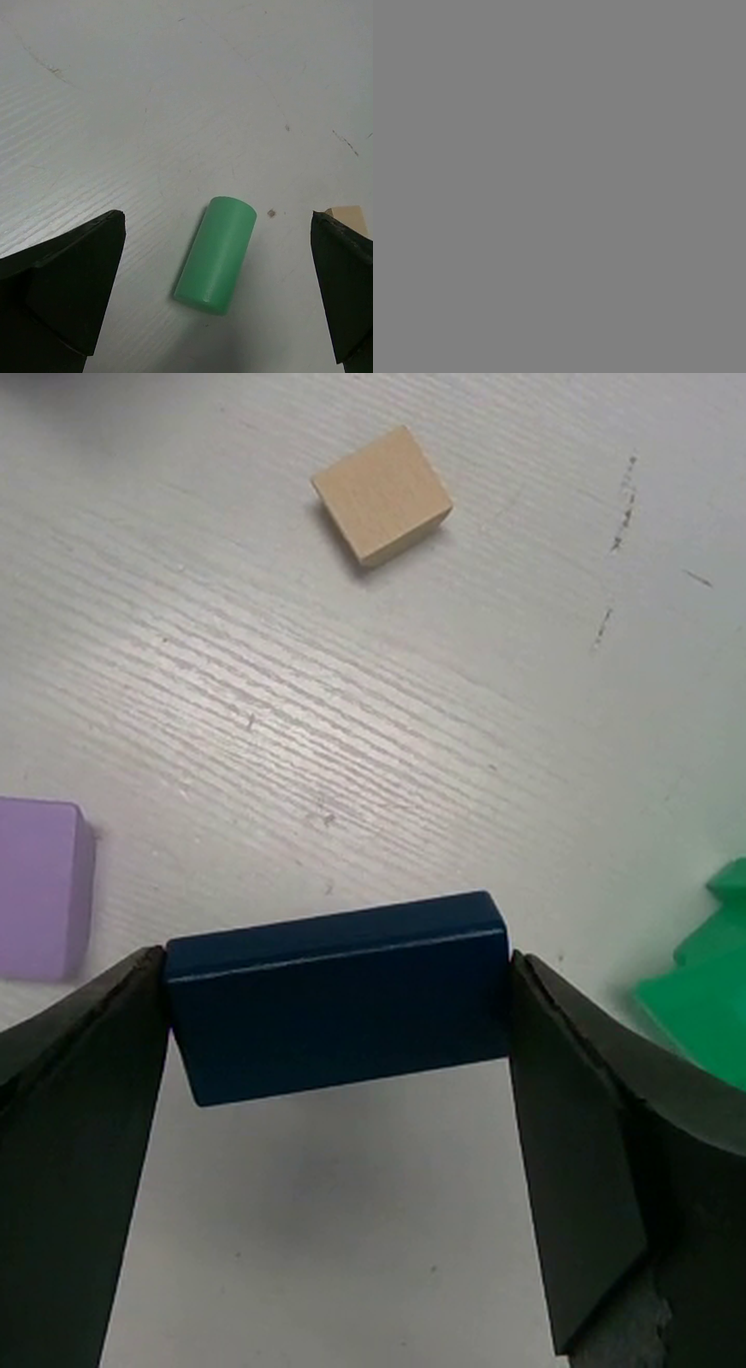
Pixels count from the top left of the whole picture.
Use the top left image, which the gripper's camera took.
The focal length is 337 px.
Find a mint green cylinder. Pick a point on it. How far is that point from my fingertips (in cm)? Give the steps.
Where the fingertips would meet: pixel (216, 219), depth ≈ 14.9 cm
Mint green cylinder: pixel (216, 254), depth ≈ 18.1 cm
Ahead = object depth − fingertip depth = 18.1 − 14.9 = 3.2 cm
Right of the fingertips ≈ -0.1 cm
Down from the fingertips ≈ 2.3 cm
Total distance = √(ahead² + right² + down²) = √(3.2² + (-0.1)² + 2.3²) = 3.9 cm
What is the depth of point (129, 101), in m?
0.21
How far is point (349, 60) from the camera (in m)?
0.33
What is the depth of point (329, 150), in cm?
27.7
